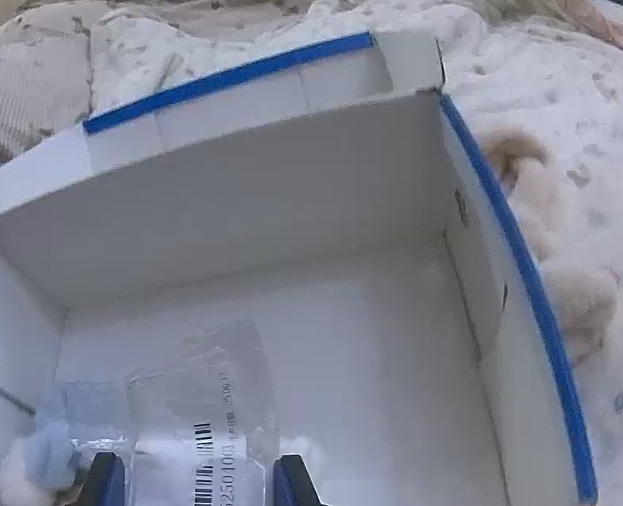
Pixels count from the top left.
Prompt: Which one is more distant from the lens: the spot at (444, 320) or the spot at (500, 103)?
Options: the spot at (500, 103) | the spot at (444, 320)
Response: the spot at (500, 103)

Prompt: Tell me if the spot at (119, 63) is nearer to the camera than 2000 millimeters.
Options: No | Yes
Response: Yes

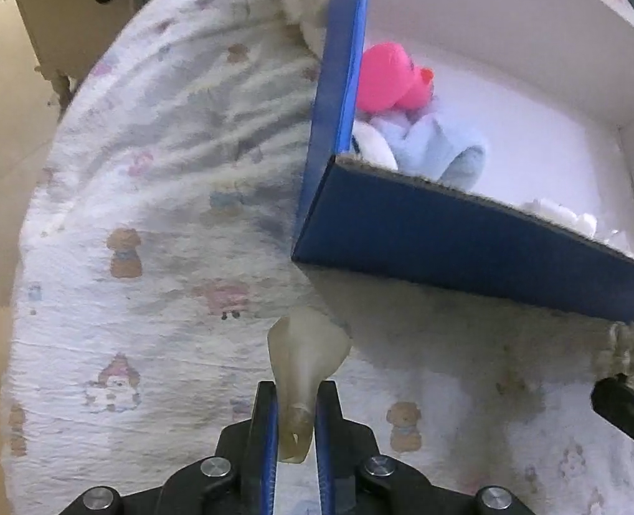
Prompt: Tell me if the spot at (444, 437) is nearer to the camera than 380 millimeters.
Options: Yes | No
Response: Yes

